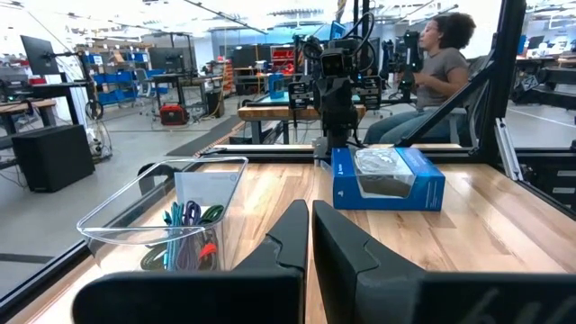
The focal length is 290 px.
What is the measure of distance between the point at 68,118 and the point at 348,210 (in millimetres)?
4106

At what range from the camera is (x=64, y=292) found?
347 mm

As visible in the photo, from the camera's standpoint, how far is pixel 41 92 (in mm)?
3112

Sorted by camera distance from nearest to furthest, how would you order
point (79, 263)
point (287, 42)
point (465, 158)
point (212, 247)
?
point (212, 247)
point (79, 263)
point (465, 158)
point (287, 42)

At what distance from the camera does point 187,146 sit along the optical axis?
3650 mm

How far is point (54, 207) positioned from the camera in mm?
2281

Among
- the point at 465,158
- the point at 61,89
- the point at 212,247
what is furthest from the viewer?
the point at 61,89

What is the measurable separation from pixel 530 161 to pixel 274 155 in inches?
23.57

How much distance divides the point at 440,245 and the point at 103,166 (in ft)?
11.611

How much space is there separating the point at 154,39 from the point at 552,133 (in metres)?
5.485

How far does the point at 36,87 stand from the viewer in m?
3.064

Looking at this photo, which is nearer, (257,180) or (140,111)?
(257,180)

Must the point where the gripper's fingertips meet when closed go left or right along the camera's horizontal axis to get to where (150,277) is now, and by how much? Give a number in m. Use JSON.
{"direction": "left", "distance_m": 0.028}

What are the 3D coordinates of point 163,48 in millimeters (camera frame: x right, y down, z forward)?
(-2041, -1867, 4663)

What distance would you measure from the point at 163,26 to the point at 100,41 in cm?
94.9

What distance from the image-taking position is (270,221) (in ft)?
1.566

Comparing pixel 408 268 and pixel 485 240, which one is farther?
pixel 485 240

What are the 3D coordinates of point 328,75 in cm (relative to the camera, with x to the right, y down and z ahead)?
(7.8, -17.9, 58.5)

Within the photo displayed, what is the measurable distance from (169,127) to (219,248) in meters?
4.757

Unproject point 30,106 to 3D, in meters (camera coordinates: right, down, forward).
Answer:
(-2.615, -0.577, 2.899)

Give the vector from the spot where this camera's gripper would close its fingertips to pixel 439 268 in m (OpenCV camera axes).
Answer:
(0.173, 0.109, 0.244)

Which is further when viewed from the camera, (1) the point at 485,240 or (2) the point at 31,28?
(2) the point at 31,28

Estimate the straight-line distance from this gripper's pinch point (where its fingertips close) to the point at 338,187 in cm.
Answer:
38.8

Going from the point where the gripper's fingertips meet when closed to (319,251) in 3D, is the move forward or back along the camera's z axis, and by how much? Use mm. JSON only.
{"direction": "back", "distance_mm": 20}

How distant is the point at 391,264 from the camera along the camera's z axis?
62 millimetres

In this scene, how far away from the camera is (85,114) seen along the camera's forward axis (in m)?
3.558

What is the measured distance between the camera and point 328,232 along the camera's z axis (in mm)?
79
